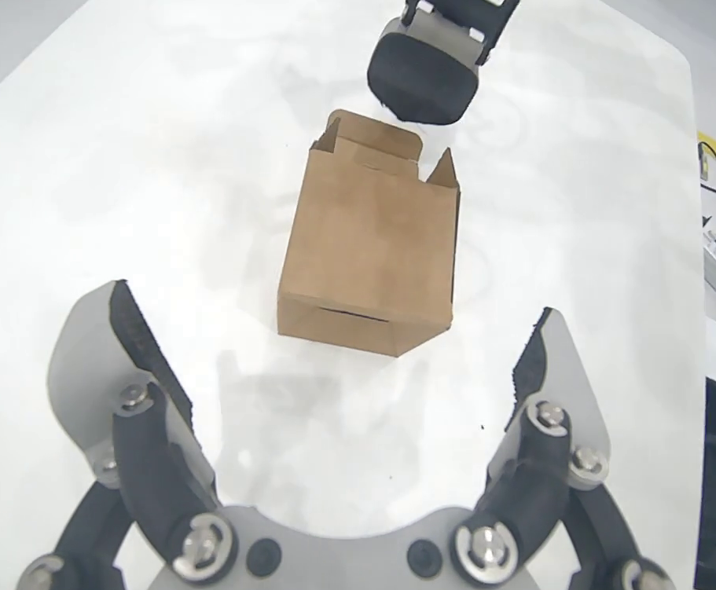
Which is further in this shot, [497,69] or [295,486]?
[497,69]

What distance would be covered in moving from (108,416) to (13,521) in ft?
0.577

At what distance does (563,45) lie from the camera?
1.338 feet

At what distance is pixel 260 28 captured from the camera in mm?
312

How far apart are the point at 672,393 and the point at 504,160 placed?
9.16 inches

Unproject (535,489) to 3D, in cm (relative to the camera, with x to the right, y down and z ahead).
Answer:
(3.3, 3.6, 6.8)

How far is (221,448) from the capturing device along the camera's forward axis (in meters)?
0.206

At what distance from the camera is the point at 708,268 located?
3.814 feet

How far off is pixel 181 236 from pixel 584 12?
539mm

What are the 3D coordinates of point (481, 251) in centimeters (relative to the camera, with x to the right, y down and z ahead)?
(9.5, -3.4, 29.2)

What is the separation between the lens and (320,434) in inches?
8.69

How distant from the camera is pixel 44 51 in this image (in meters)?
0.260

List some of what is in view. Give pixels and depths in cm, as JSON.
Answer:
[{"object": "carton", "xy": [372, 250], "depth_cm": 17.6}]

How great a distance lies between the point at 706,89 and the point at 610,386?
1.987 m

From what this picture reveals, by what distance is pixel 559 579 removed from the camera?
0.223 m

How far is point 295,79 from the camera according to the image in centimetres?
30.3

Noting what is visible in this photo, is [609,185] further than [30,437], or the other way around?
[609,185]
